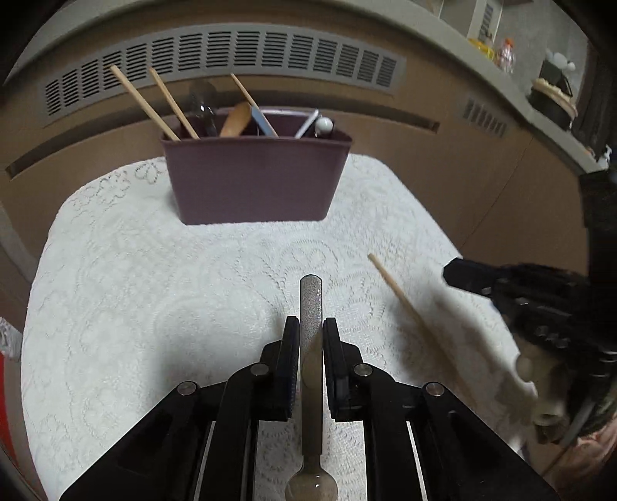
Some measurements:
Point (352,380) from point (356,292), distance (centimeters)? Just the number. 15.1
Checking: how far is point (356,292) from my camera right now (centimeters)? Just the number. 22.2
Please determine how far apart point (427,326) and point (410,269) are. (in centimeters) Just the number. 7.2
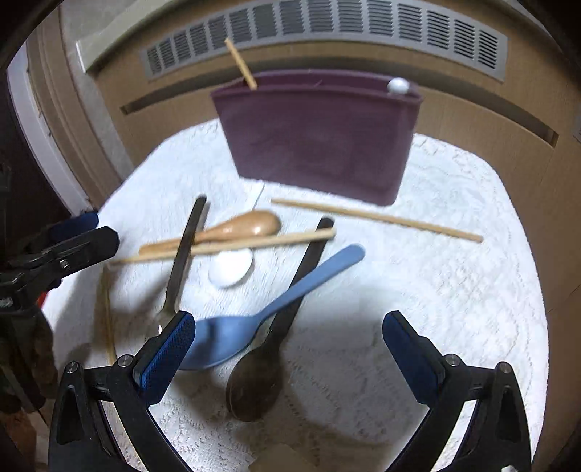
Point (355,305) from point (277,196), distance (centimeters)? Just the number. 12.4
Checking: how far is point (110,160) from my camera right now (centimeters)? Just the number. 40.1
Please determine how far apart point (324,349) and point (110,160) are. (in centimeters) Just the number. 61.4
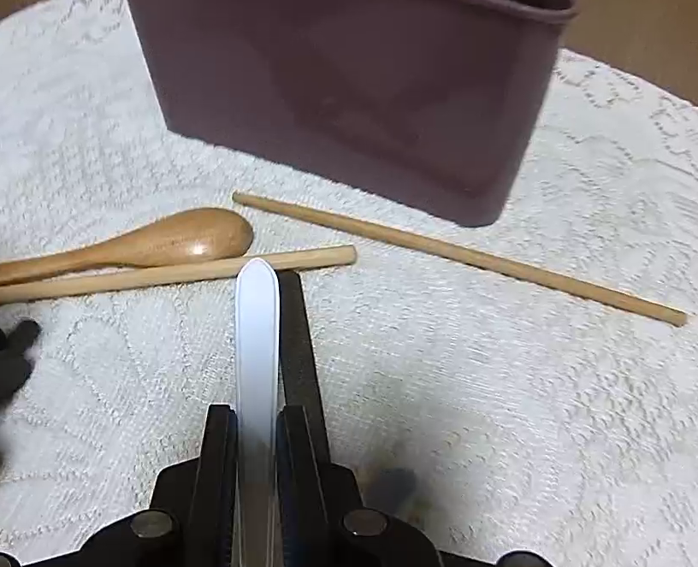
Point (436,85) from point (662,420), distance (centimeters)? Just the number. 14.7
Checking: how far is point (436,85) from my camera right now (centimeters)? Just the number. 17.0
Please determine how far apart point (328,314) and point (32,19) are. (in centimeters) Just the number. 35.5
